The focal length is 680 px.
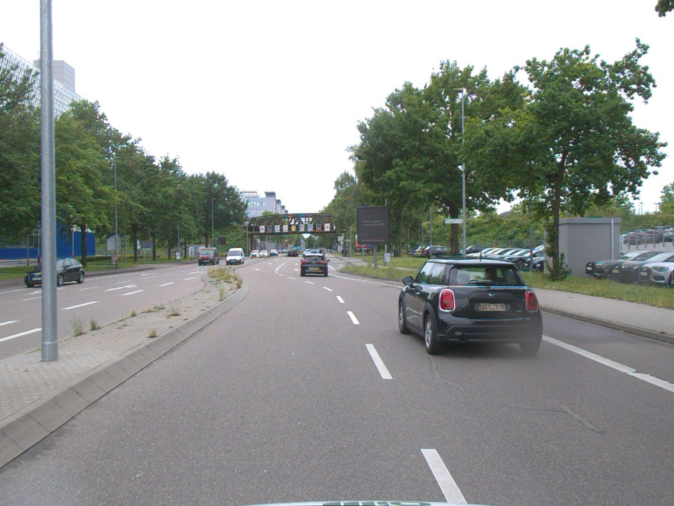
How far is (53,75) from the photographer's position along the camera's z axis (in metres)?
8.18

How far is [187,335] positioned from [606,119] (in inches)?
702

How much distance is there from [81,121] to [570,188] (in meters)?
54.7

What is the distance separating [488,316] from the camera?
929 centimetres

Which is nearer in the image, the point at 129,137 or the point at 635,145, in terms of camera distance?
the point at 635,145

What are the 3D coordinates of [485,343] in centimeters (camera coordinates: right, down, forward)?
(203, 117, 927)

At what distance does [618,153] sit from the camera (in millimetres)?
26206

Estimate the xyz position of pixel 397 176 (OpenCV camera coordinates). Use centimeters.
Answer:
(381, -465, 4307)

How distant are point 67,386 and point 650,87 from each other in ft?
80.4

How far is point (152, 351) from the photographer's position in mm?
9373

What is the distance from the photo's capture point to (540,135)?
25.0 m

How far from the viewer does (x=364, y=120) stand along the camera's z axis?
47763 mm

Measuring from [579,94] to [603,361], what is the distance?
61.0 feet

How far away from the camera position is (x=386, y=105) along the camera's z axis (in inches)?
1998

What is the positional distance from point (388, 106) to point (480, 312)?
3571cm

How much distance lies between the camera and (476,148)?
26.9 m

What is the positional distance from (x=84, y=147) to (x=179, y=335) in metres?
54.1

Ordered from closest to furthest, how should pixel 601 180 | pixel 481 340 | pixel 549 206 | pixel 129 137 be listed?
pixel 481 340 < pixel 601 180 < pixel 549 206 < pixel 129 137

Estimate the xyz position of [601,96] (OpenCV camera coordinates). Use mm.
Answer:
(11027, -6202, 28222)

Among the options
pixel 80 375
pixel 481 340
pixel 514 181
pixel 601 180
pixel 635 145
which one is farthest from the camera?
pixel 514 181

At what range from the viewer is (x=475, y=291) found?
9277 mm

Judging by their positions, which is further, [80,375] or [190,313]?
[190,313]

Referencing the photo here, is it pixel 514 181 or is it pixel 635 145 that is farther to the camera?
pixel 514 181
